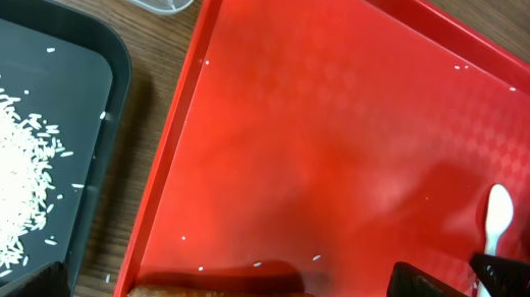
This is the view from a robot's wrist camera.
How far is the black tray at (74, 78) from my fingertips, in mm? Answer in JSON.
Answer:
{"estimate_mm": 157}
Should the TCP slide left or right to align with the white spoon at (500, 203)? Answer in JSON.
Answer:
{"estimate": "right"}
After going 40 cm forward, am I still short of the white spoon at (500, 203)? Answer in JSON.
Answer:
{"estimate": false}
